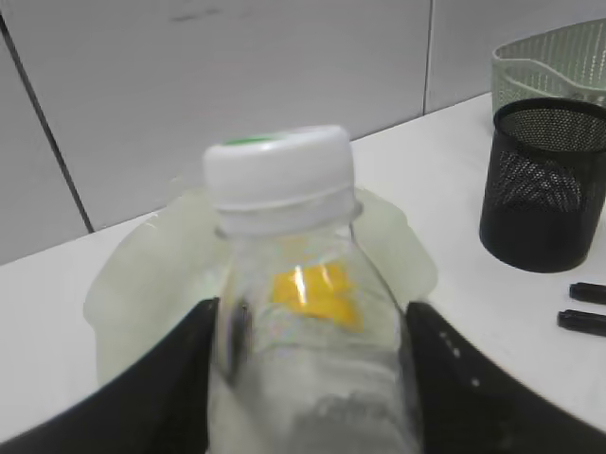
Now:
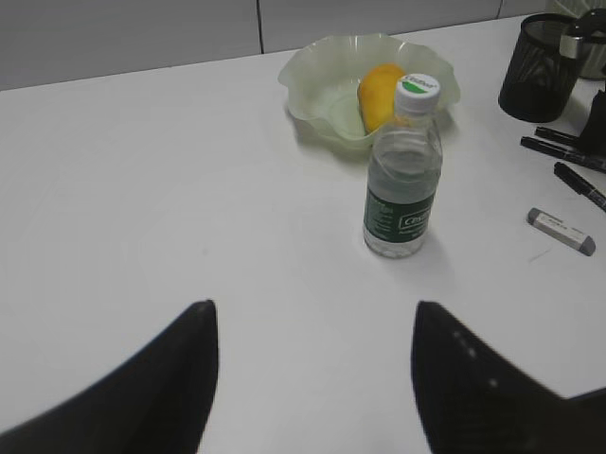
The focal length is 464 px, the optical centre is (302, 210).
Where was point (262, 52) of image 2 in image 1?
[90, 231]
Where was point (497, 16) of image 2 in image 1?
[424, 111]
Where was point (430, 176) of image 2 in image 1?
out of view
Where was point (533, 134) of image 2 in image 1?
[570, 300]
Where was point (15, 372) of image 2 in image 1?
out of view
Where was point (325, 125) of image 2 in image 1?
hidden
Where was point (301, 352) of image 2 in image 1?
out of view
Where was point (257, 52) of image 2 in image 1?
[81, 233]
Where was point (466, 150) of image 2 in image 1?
hidden
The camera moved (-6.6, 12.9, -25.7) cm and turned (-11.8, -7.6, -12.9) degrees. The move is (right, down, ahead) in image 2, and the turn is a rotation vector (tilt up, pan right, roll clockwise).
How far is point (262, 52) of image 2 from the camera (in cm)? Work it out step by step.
In image 1: (90, 231)
Lens distortion: small
With the camera's turn undone = (90, 231) rotated by (11.8, 7.6, 12.9) degrees = (168, 97)
Parallax in x = 168 - 262 = -94 px
Pixels from centre = 168 - 302 = -134 px
Depth = (focal length × move right - pixels from centre × move ahead) / parallax = (464 × (-6.6) - (-134) × (-25.7)) / (-94) = (-3062.4 - 3443.8) / (-94) = -6506.2 / (-94) = 69.2 cm
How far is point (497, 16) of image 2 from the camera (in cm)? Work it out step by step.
In image 1: (424, 111)
Lens distortion: small
With the camera's turn undone = (424, 111) rotated by (11.8, 7.6, 12.9) degrees = (536, 39)
Parallax in x = 536 - 497 = 39 px
Pixels from centre = 536 - 302 = 234 px
Depth = (focal length × move right - pixels from centre × move ahead) / parallax = (464 × (-6.6) - 234 × (-25.7)) / 39 = (-3062.4 - (-6013.8)) / 39 = 2951.4 / 39 = 75.7 cm
